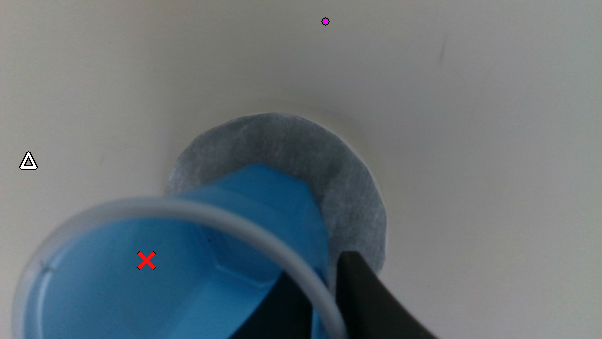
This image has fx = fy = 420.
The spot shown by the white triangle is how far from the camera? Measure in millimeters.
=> 185 millimetres
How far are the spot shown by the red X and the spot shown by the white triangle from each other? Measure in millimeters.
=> 72 millimetres
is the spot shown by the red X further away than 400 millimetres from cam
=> no
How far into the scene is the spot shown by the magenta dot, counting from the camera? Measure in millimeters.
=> 150 millimetres
